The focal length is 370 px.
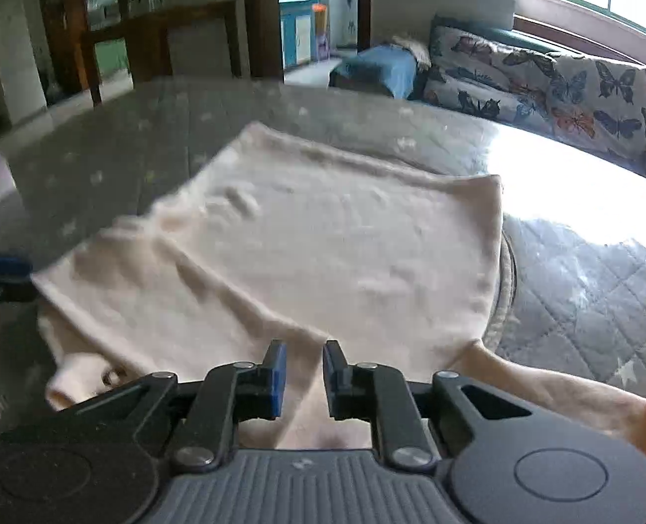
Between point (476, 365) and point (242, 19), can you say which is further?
point (242, 19)

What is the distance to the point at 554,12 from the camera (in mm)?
1531

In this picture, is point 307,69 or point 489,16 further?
point 307,69

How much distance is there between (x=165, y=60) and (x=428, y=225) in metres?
2.804

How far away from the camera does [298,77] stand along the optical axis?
8.985ft

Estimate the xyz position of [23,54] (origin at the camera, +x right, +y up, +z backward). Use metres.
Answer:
(-3.025, 2.145, -2.334)

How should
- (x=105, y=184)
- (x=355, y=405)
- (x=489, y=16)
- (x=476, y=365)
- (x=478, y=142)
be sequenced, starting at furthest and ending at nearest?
(x=489, y=16) → (x=478, y=142) → (x=105, y=184) → (x=476, y=365) → (x=355, y=405)

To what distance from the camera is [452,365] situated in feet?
0.622

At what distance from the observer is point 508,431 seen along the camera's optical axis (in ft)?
0.204

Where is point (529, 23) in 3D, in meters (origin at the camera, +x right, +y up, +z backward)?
(1.136, 1.278, -1.435)

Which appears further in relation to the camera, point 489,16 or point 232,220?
point 489,16

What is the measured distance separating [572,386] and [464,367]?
0.236ft

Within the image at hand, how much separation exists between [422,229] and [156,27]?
6.491 feet

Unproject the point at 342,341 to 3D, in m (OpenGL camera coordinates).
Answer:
(0.012, -0.047, -0.212)

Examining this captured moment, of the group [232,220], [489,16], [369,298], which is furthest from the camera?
[489,16]

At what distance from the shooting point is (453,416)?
0.248 ft

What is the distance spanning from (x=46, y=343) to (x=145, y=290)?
0.282 ft

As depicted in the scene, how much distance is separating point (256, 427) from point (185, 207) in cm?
21.0

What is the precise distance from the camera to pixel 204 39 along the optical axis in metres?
2.149

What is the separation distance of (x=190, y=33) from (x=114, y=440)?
9.272ft

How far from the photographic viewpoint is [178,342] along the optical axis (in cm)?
20.4

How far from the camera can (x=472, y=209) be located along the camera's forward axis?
309 millimetres

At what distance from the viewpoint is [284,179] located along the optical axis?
0.346 meters
